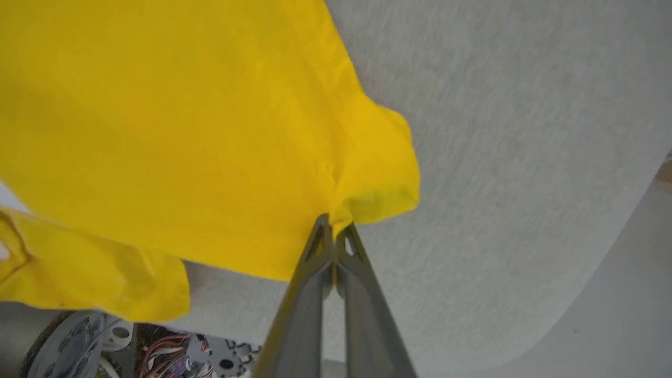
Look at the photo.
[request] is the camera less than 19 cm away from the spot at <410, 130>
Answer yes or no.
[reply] yes
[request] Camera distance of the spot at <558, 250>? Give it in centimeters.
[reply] ~16.9 cm
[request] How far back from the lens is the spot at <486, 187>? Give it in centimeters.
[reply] ~14.7 cm
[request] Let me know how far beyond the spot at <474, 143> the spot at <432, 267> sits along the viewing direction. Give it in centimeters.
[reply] ~3.5 cm
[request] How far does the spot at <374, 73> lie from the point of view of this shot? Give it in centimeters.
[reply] ~12.2 cm
